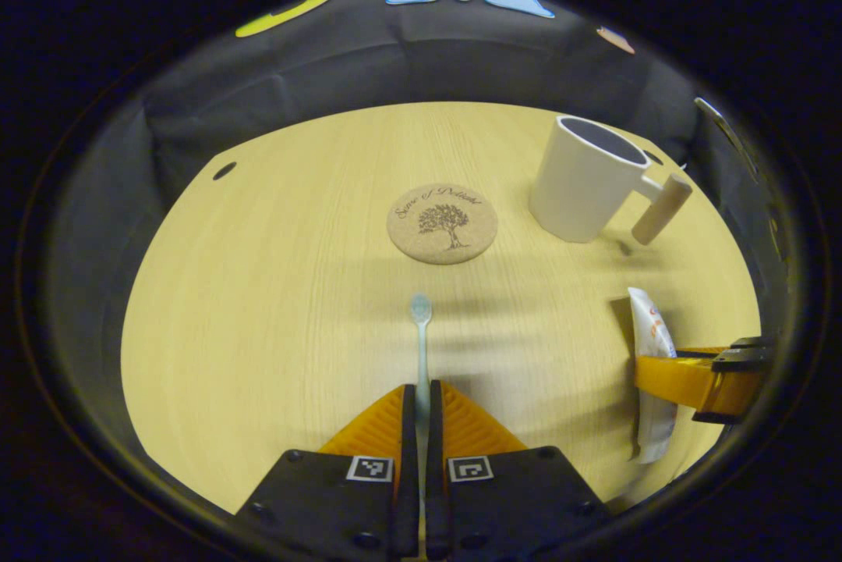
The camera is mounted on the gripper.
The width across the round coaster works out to nine centimetres.
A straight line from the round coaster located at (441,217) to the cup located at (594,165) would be thirteen centimetres long.
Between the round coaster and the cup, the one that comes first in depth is the cup.
